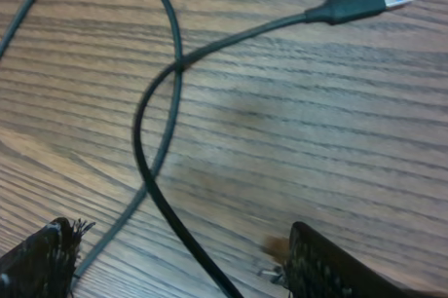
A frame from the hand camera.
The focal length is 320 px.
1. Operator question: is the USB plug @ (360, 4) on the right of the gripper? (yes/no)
Yes.
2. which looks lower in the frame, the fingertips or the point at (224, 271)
The point at (224, 271).
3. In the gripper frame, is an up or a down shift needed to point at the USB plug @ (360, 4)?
Up.
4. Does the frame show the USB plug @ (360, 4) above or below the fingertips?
Above.
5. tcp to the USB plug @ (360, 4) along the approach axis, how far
About 96 millimetres.
